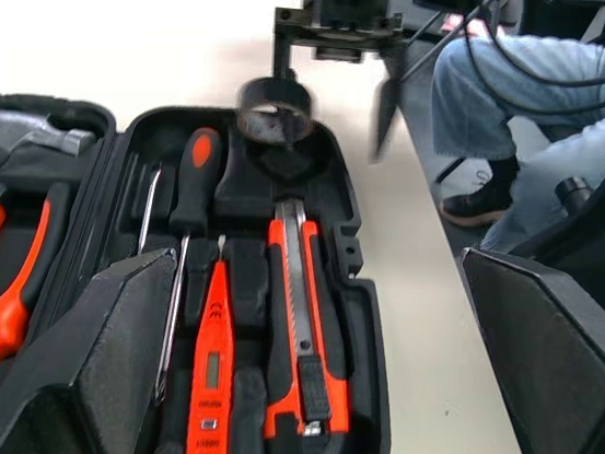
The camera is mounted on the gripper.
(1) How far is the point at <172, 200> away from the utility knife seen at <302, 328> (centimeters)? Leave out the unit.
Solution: 11.1
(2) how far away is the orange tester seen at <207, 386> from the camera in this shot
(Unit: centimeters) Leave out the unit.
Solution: 18.1
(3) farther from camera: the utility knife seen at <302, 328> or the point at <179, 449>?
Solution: utility knife seen at <302, 328>
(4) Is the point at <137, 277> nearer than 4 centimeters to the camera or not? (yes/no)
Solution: no
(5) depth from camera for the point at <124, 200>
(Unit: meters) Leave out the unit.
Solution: 0.242
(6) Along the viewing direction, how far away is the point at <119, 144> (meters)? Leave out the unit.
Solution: 0.266
